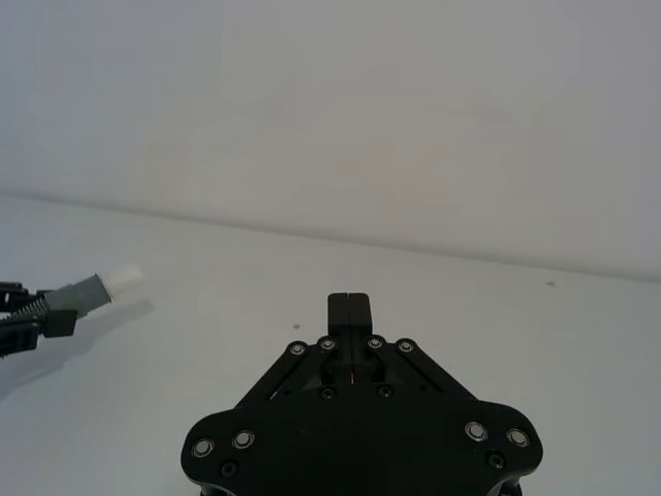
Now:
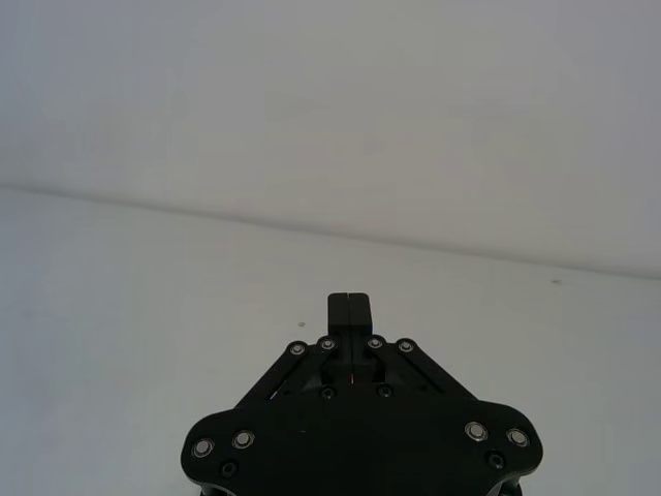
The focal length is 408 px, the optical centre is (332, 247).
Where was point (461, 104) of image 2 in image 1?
[454, 108]
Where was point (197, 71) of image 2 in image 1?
[193, 76]
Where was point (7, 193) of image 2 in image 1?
[2, 198]
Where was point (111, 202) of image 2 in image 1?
[106, 206]
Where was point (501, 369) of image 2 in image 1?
[496, 369]
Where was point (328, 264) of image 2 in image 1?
[324, 266]
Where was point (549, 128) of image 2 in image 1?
[542, 131]
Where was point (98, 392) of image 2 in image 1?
[91, 393]
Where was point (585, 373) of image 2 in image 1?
[580, 373]
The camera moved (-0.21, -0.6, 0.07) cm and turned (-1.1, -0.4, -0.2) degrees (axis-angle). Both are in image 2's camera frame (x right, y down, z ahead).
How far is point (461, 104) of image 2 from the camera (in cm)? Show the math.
Same point in image 1: (454, 108)
Lens distortion: small
With the camera's turn undone = (454, 108) rotated by (1.1, 0.4, 0.2) degrees = (458, 99)
Disparity in y = 99 - 104 = -5 px, too small to triangulate
Depth ≈ 40.6 cm
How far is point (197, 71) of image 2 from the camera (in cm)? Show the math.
Same point in image 1: (193, 76)
Lens distortion: small
With the camera's turn undone = (193, 76) rotated by (1.1, 0.4, 0.2) degrees = (196, 67)
Disparity in y = 67 - 71 = -4 px, too small to triangulate
Depth ≈ 45.0 cm
